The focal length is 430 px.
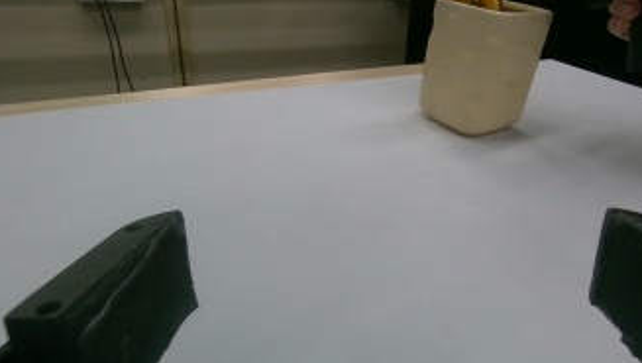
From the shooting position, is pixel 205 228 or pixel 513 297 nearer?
pixel 513 297

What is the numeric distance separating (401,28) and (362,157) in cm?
169.4

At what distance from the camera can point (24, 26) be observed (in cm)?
123.5

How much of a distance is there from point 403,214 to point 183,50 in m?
1.396

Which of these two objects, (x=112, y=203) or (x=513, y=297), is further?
(x=112, y=203)

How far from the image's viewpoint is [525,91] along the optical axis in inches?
15.12

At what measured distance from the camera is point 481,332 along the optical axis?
7.76 inches

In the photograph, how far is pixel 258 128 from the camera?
0.377m

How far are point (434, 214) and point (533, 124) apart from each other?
21.8cm

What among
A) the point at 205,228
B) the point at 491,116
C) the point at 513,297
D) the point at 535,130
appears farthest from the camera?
the point at 535,130

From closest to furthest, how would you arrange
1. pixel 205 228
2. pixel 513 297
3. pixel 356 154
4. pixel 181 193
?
pixel 513 297
pixel 205 228
pixel 181 193
pixel 356 154

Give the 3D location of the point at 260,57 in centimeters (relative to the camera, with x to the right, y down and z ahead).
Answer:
(-22.5, -46.2, 163.4)

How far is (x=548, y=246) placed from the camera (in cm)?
25.6

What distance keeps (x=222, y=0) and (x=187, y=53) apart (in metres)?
0.214

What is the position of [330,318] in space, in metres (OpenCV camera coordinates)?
(0.005, 0.065, 0.201)

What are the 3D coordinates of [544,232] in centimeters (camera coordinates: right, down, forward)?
(14.6, 3.3, 26.8)

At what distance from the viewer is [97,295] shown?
65 millimetres

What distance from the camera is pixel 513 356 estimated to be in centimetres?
18.6

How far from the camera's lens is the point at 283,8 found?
1585mm

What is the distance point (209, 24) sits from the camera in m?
1.491

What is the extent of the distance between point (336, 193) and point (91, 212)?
15.2cm

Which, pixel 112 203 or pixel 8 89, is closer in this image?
pixel 112 203

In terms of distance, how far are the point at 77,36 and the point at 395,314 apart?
1.417 metres
